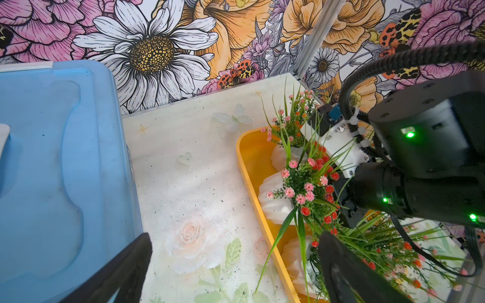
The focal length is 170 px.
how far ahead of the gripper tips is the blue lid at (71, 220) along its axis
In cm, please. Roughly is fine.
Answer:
The blue lid at (71, 220) is 6 centimeters ahead.
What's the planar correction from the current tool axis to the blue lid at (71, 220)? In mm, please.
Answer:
Move the gripper 164 millimeters left and 49 millimeters down.
